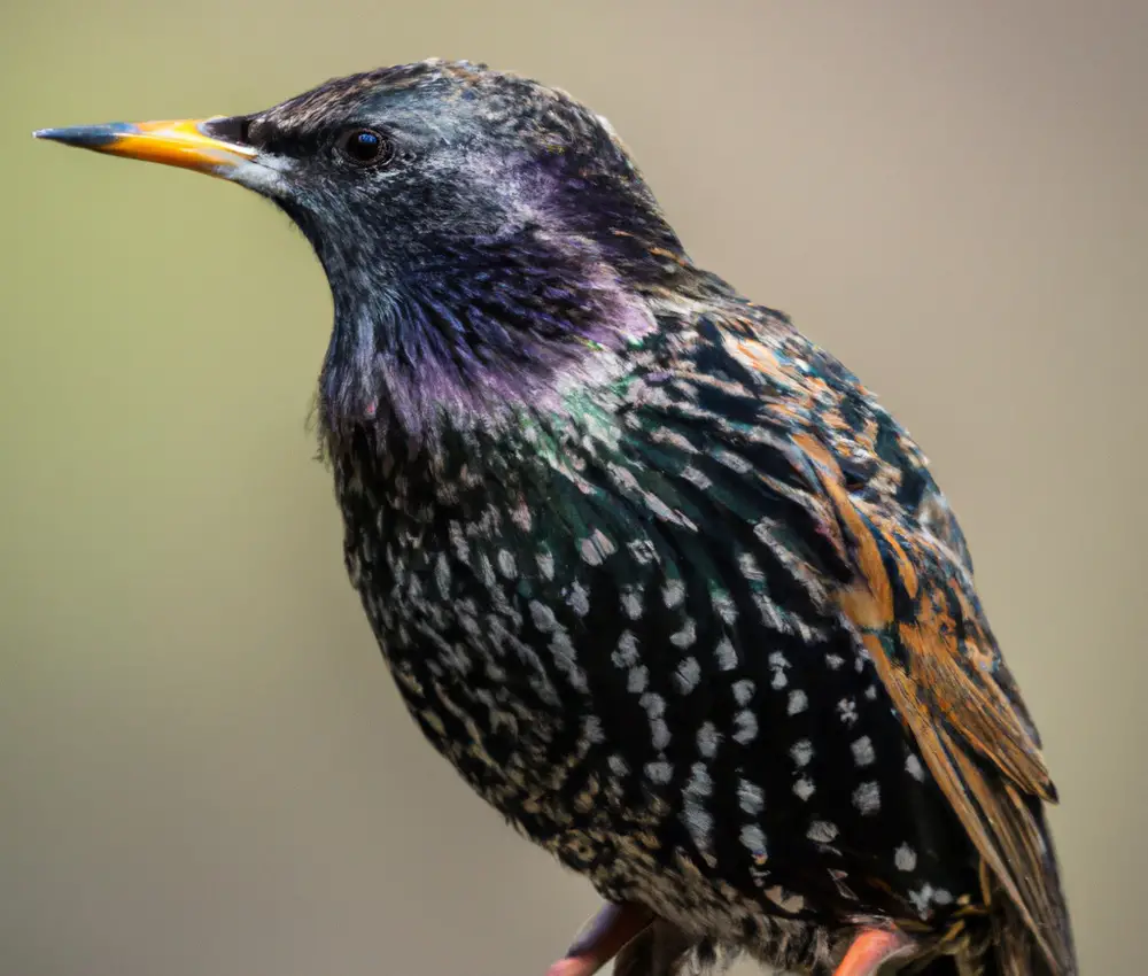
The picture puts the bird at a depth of 22.8 centimeters.
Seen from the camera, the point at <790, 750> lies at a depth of 23.5 centimeters.
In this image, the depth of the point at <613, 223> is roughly 23.9 centimeters.
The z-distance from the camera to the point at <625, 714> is 23.3 centimeters.
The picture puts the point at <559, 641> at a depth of 23.0 centimeters.
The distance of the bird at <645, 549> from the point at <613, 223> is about 4.1 centimeters.
